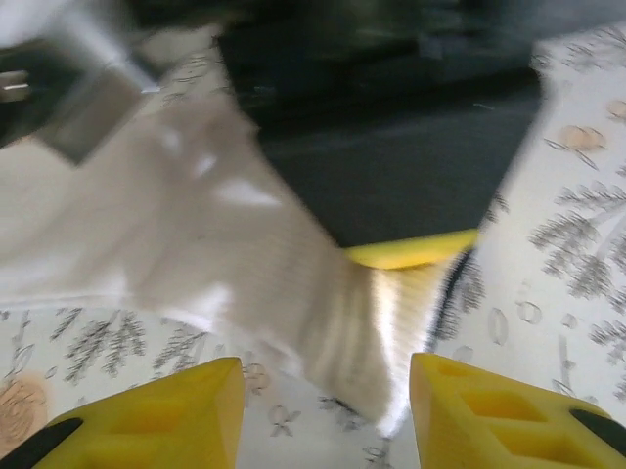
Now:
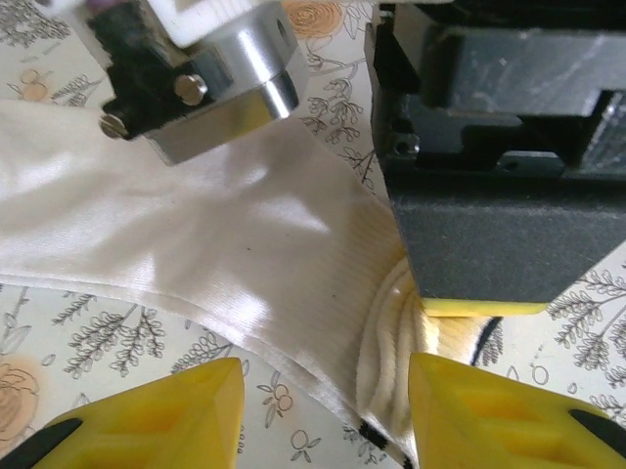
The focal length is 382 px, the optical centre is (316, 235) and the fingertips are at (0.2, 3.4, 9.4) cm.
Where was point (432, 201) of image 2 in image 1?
[306, 143]
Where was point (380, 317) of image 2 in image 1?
[334, 280]
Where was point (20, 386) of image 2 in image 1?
[30, 399]
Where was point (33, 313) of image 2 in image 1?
[34, 333]
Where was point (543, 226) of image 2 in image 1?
[433, 141]
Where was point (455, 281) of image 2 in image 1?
[367, 224]
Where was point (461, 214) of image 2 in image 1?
[340, 149]
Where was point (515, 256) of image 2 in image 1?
[417, 181]
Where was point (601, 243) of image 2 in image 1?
[504, 146]
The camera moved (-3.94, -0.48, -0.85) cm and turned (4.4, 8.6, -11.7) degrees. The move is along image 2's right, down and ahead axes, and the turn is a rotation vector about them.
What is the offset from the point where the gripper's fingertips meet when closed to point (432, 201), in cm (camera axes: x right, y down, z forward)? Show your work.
Match in image 1: (306, 143)
Lens distortion: small
With the camera's turn undone = (306, 143) rotated by (-4.4, -8.6, 11.7) degrees = (265, 167)
Parallax in x = 265 − 432 = -167 px
Pixels from centre = 265 − 316 = -51 px
Depth = (focal length × move right − pixels from centre × move ahead) / parallax = (382 × (-3.94) − (-51) × (-0.85)) / (-167) = (-1505.08 − 43.35) / (-167) = -1548.43 / (-167) = 9.3 cm
Right of the camera = (x − centre x) × depth / focal length = (432 − 316) × 9.3 / 382 = 2.8 cm
Down from the camera = (y − centre y) × depth / focal length = (201 − 235) × 9.3 / 382 = -0.8 cm
Offset = (right, down, depth) − fingertips = (2.8, -0.8, 9.3) − (0.2, 3.4, 9.4) = (2.6, -4.2, -0.1) cm
Would closing now pinch that exact spot? no
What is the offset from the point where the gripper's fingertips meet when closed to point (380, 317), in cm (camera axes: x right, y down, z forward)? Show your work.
Match in image 1: (334, 280)
Lens distortion: small
With the camera's turn undone = (334, 280) rotated by (-4.4, -8.6, 11.7) degrees = (264, 307)
Parallax in x = 264 − 380 = -116 px
Pixels from centre = 264 − 316 = -52 px
Depth = (focal length × move right − pixels from centre × move ahead) / parallax = (382 × (-3.94) − (-52) × (-0.85)) / (-116) = (-1505.08 − 44.2) / (-116) = -1549.28 / (-116) = 13.4 cm
Right of the camera = (x − centre x) × depth / focal length = (380 − 316) × 13.4 / 382 = 2.2 cm
Down from the camera = (y − centre y) × depth / focal length = (317 − 235) × 13.4 / 382 = 2.9 cm
Offset = (right, down, depth) − fingertips = (2.2, 2.9, 13.4) − (0.2, 3.4, 9.4) = (2.0, -0.5, 4.0) cm
Would closing now pinch that exact spot? no
